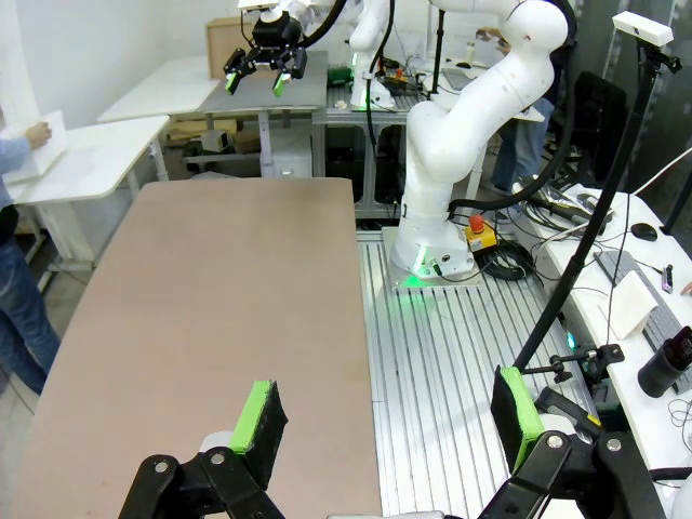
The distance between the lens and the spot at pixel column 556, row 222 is 103 cm.
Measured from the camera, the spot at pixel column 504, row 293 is 96 cm away.
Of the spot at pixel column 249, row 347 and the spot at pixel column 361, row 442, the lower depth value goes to the spot at pixel column 361, row 442.
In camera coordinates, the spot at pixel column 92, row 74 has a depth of 178 cm.
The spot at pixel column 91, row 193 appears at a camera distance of 101 cm.
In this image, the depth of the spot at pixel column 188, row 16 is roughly 260 cm.
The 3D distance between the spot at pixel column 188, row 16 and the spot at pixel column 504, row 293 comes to 320 cm.
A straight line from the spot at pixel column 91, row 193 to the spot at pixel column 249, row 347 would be 79 cm long.
